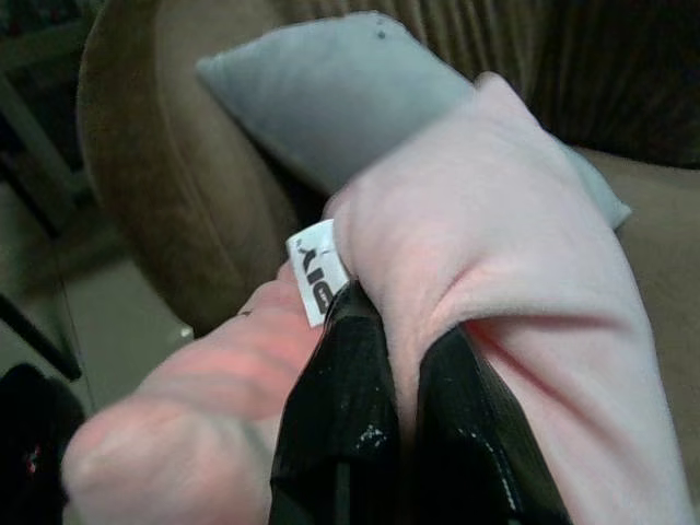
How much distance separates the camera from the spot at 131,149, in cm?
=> 39 cm
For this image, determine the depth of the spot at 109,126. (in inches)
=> 15 in
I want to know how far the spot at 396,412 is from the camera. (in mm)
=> 63 mm
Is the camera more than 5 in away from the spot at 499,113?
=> yes
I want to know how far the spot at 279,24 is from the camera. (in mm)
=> 551 mm
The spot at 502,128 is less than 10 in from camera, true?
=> yes
